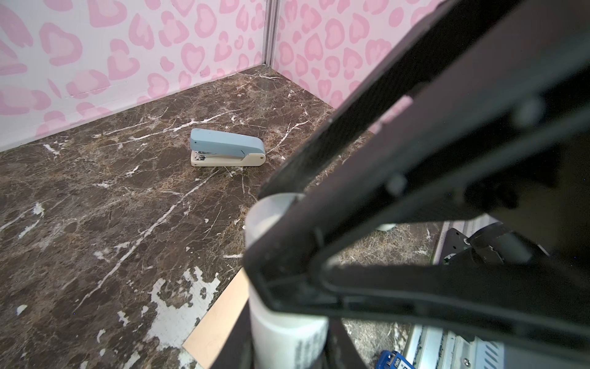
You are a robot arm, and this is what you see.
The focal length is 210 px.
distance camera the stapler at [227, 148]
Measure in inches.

16.0 in

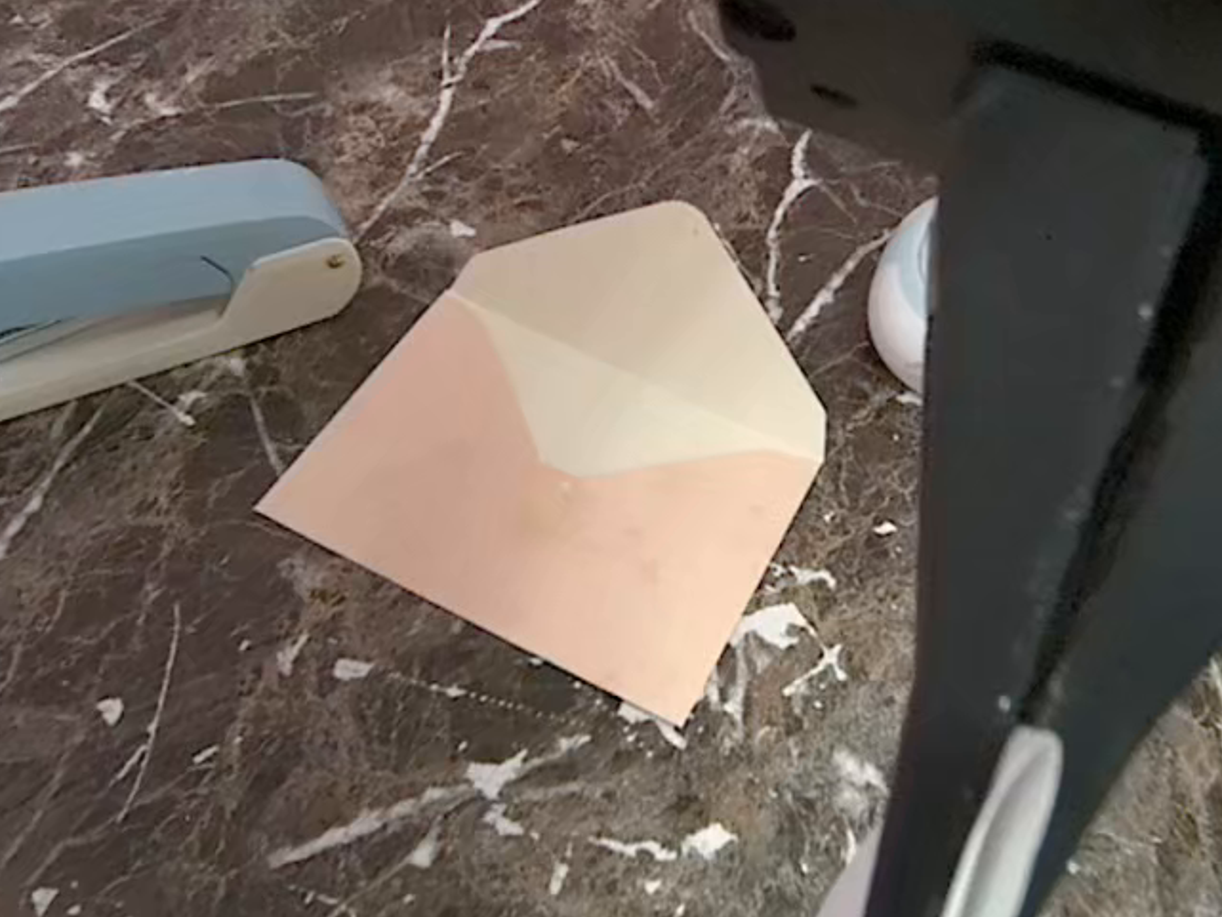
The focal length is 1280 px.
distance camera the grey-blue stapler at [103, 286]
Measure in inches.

16.8 in

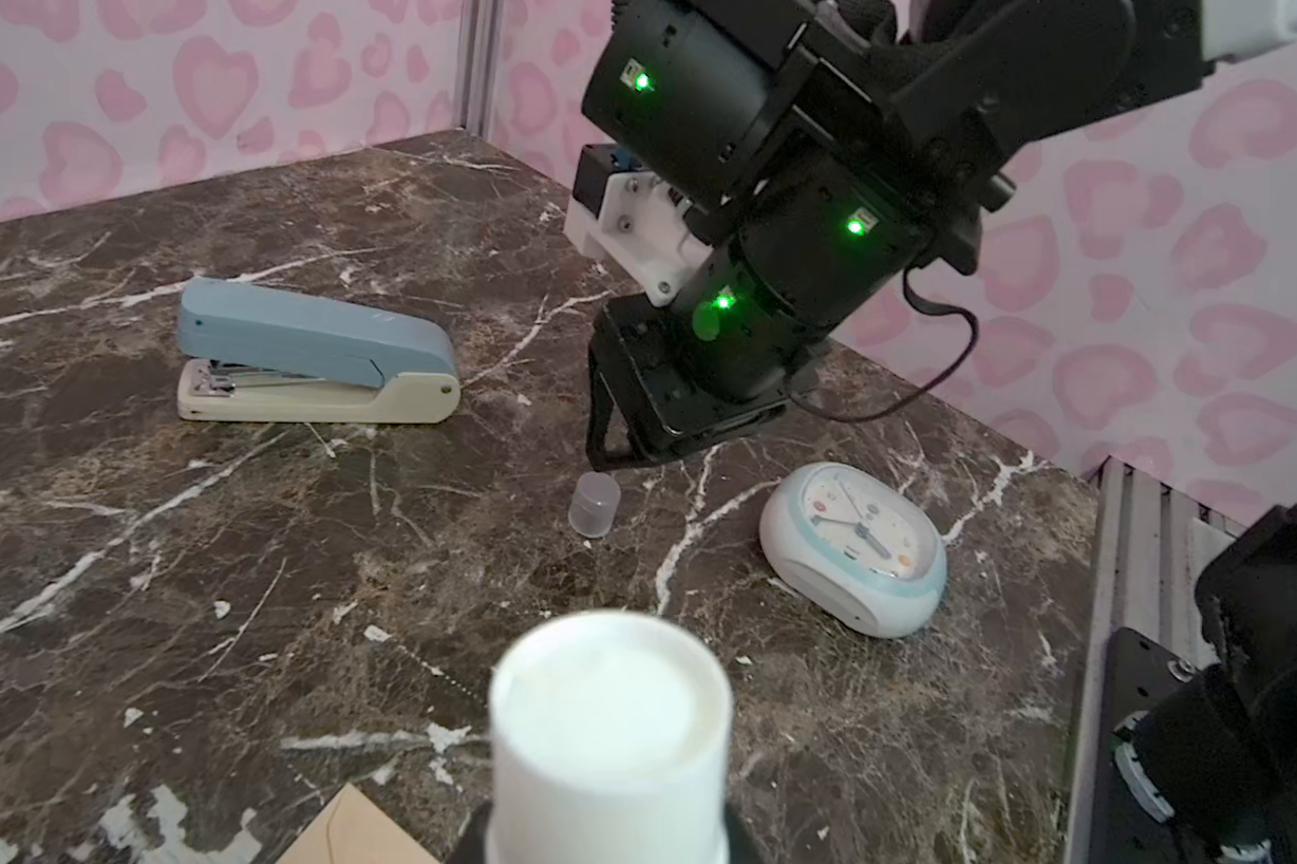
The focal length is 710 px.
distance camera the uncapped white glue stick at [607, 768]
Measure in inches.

2.4 in

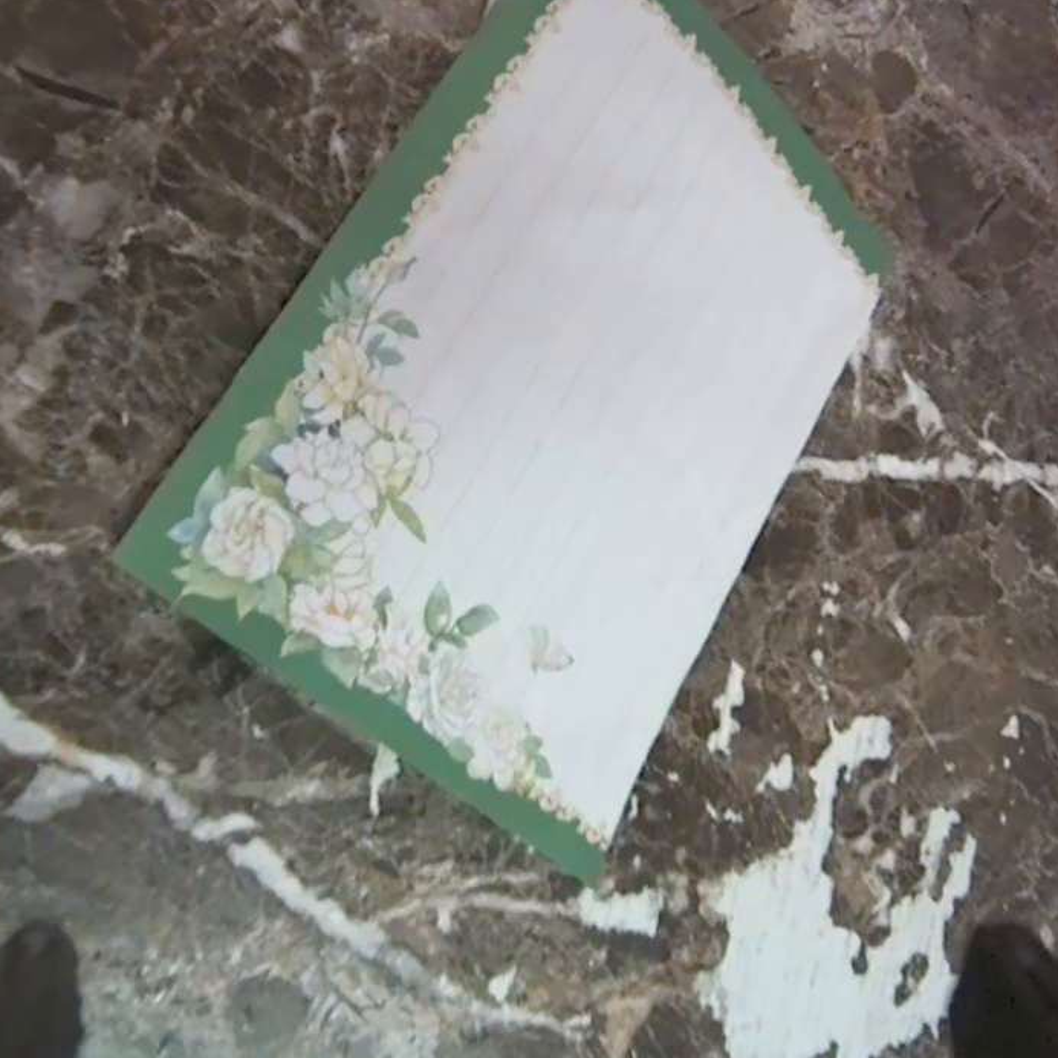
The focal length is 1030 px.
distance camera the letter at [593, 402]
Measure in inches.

9.1 in

